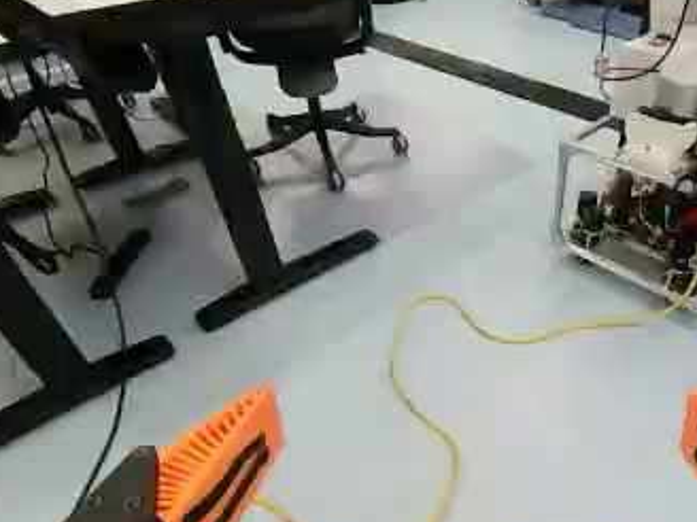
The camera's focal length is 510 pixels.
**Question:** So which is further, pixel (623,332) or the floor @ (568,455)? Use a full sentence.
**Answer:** In terms of distance to the camera, between pixel (623,332) and the floor @ (568,455) the larger belongs to pixel (623,332).

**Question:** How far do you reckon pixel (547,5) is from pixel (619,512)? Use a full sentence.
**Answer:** distance from pixel (547,5) to pixel (619,512) is roughly 4.25 m

